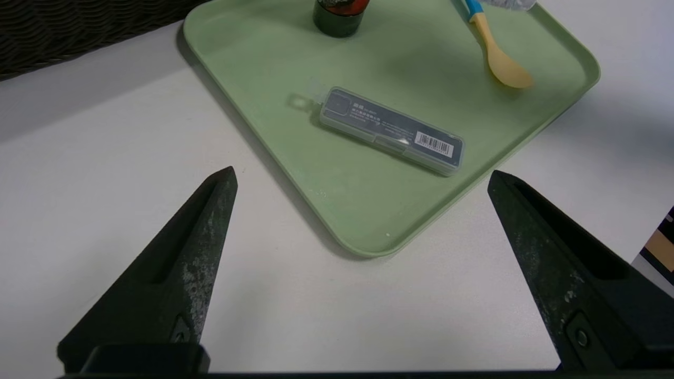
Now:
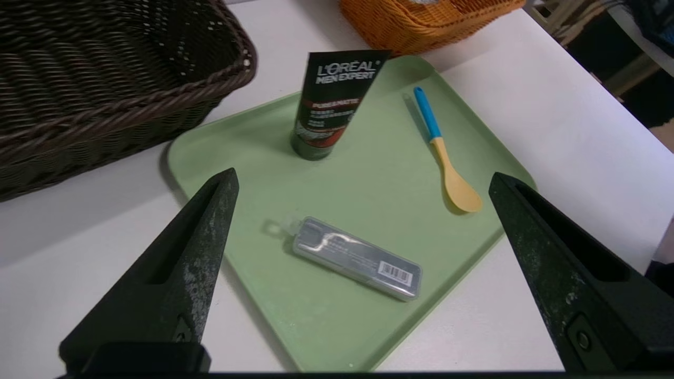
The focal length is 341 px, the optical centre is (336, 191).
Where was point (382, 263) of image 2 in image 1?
[419, 134]
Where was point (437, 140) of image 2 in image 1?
[478, 16]
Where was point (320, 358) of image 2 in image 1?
[355, 226]
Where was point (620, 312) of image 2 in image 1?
on the gripper
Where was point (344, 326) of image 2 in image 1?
[379, 197]
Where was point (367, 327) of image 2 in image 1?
[405, 199]
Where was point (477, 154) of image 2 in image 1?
[525, 33]
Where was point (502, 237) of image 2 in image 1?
[556, 116]
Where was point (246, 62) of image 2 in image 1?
out of view
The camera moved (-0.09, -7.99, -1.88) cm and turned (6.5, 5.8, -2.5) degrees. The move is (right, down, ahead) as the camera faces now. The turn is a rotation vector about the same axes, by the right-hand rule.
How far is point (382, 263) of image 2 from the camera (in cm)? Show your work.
Same point in image 1: (419, 134)
Lens distortion: small
Corrected for the turn = (419, 134) rotated by (-6.5, -5.8, 2.5) degrees = (384, 177)
Shift in y = 177 - 263 = -86 px
Pixels from centre = 177 - 191 = -14 px
Depth = (focal length × move down - pixels from centre × move ahead) / shift = (341 × (-7.99) - (-14) × (-1.88)) / (-86) = (-2724.59 - 26.32) / (-86) = -2750.91 / (-86) = 32.0 cm
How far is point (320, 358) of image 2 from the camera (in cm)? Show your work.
Same point in image 1: (355, 226)
Lens distortion: small
Corrected for the turn = (355, 226) rotated by (-6.5, -5.8, 2.5) degrees = (318, 266)
Shift in y = 266 - 358 = -92 px
Pixels from centre = 266 - 191 = 75 px
Depth = (focal length × move down - pixels from centre × move ahead) / shift = (341 × (-7.99) - 75 × (-1.88)) / (-92) = (-2724.59 - (-141)) / (-92) = -2583.59 / (-92) = 28.1 cm
